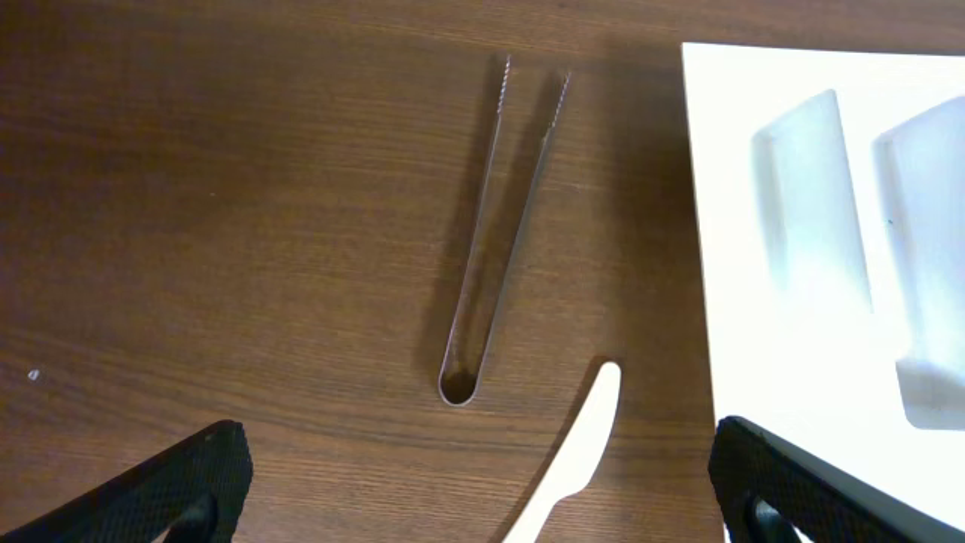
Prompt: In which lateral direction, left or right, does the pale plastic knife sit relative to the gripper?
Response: right

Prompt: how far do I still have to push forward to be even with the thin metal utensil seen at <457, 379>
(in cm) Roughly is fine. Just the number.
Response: 16

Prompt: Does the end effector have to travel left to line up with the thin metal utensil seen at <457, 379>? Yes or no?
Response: Yes

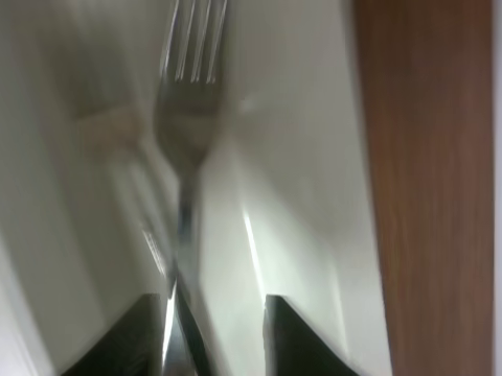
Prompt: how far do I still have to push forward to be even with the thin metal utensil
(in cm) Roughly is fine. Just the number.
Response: 8

